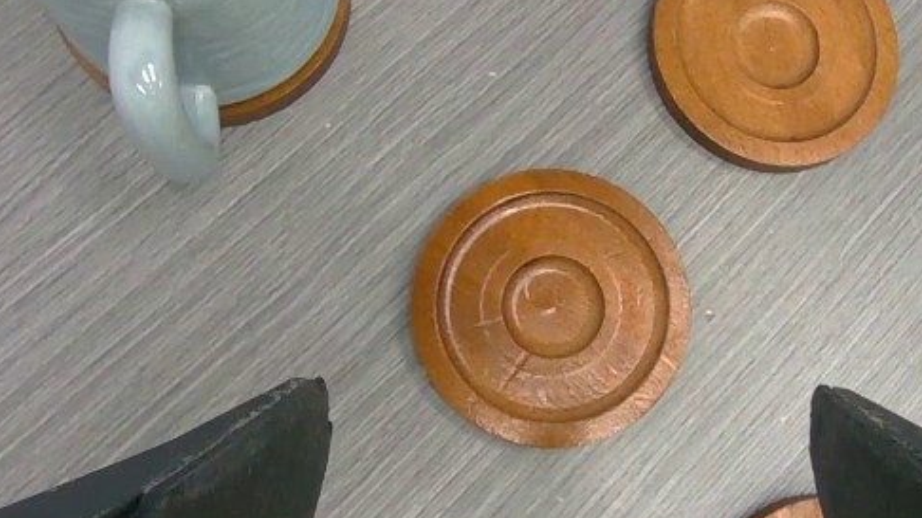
remaining stroke from fingertips to the coaster located at (549, 281) = 13.2 cm
side offset from the jaws to the coaster located at (549, 281) = Left 1.0 cm
